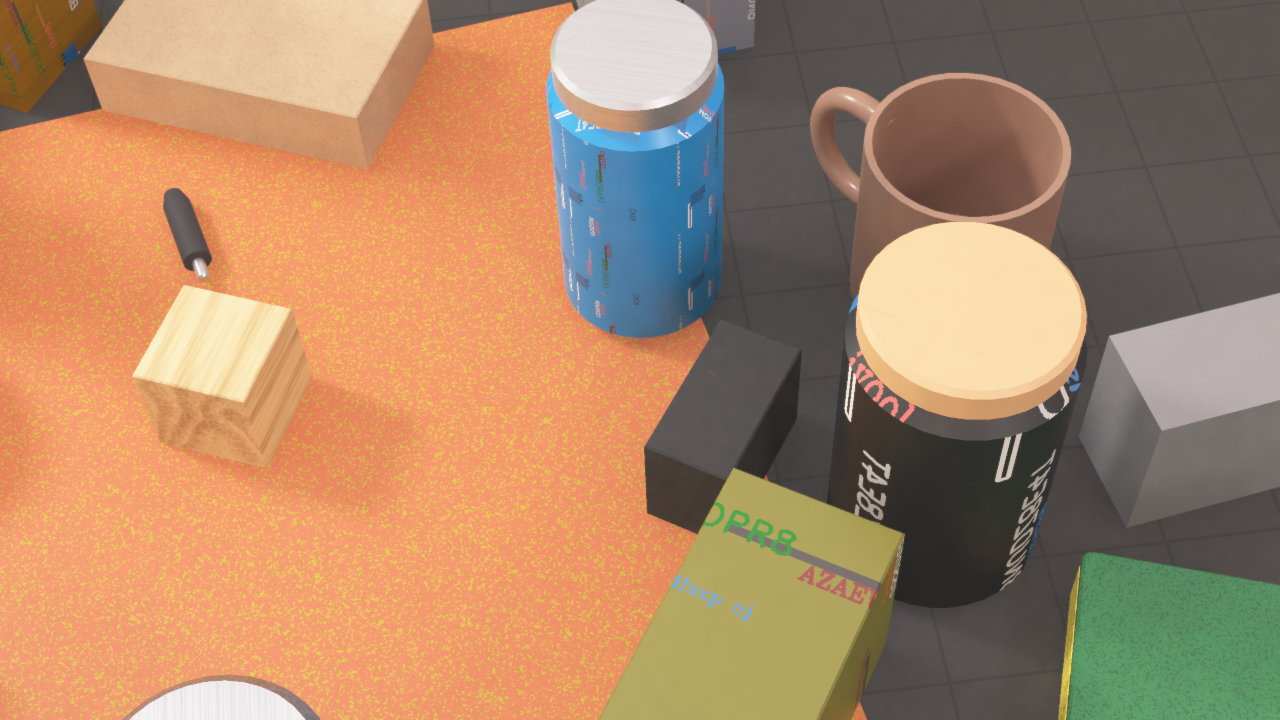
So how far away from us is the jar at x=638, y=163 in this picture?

65.0 cm

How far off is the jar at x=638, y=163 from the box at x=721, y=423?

9.9 cm

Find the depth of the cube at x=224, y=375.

67.8 cm

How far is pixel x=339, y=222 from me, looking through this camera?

78.3 cm

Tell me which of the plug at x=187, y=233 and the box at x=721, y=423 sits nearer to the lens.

the box

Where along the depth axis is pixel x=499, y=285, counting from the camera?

76.0 cm

